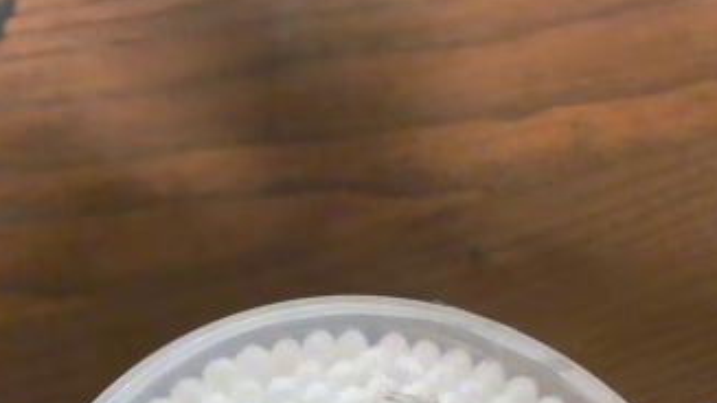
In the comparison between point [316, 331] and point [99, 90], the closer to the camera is point [316, 331].
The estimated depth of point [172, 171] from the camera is 7.3 inches.
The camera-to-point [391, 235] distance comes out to 7.3 inches.
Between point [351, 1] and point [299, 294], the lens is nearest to point [299, 294].
